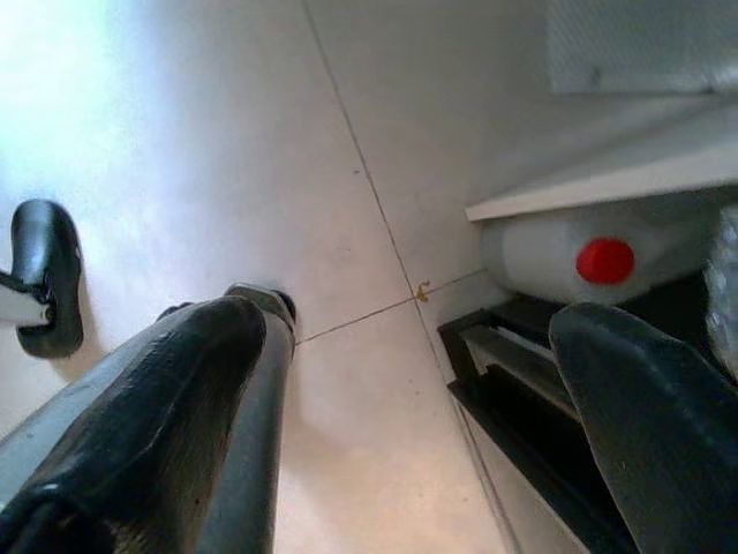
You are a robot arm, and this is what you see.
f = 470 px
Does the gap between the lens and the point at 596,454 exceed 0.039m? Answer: yes
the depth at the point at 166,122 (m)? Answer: 0.565m
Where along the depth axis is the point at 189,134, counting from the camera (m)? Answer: 0.570m
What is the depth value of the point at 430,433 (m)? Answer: 0.660m
